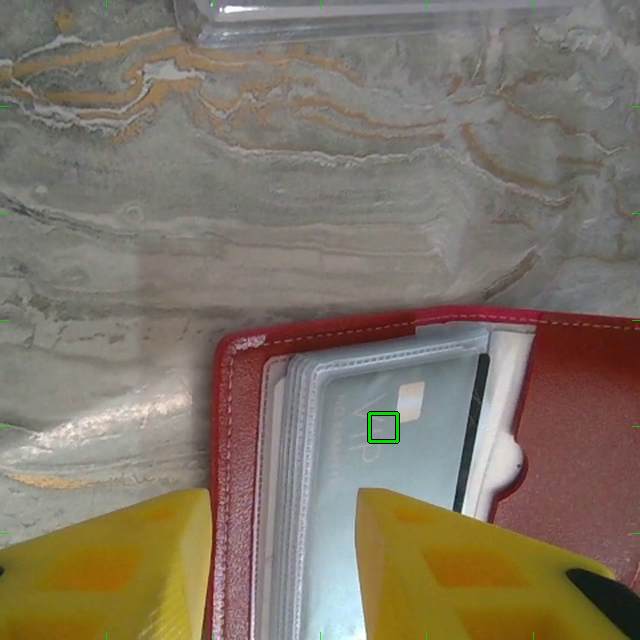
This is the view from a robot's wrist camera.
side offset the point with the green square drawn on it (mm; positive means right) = 26
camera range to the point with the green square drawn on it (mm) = 134
